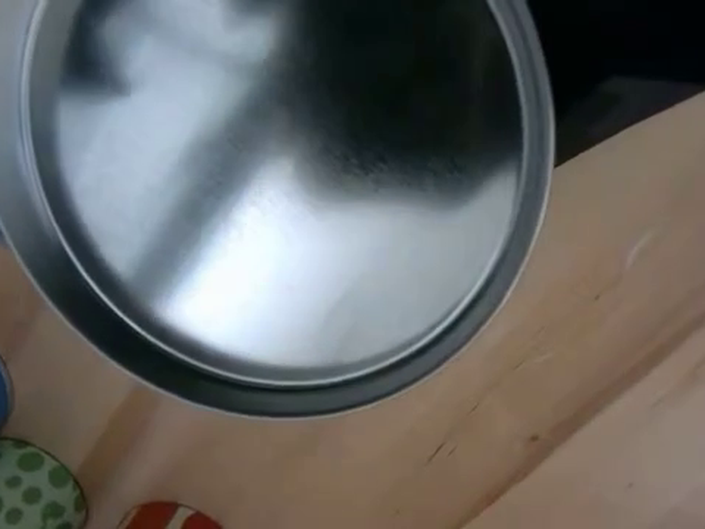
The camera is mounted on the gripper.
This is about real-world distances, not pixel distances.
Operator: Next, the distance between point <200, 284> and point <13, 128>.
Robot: 0.035 meters
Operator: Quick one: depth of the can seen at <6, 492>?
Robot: 0.192 meters
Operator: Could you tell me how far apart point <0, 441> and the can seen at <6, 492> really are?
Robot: 0.028 meters
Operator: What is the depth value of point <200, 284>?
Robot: 0.077 meters
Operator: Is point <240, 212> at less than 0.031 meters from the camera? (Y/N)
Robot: N
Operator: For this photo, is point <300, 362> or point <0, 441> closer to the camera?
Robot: point <300, 362>
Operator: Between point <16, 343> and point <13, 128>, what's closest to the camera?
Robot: point <13, 128>
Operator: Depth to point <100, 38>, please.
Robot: 0.068 meters
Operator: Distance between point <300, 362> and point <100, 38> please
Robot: 0.056 meters
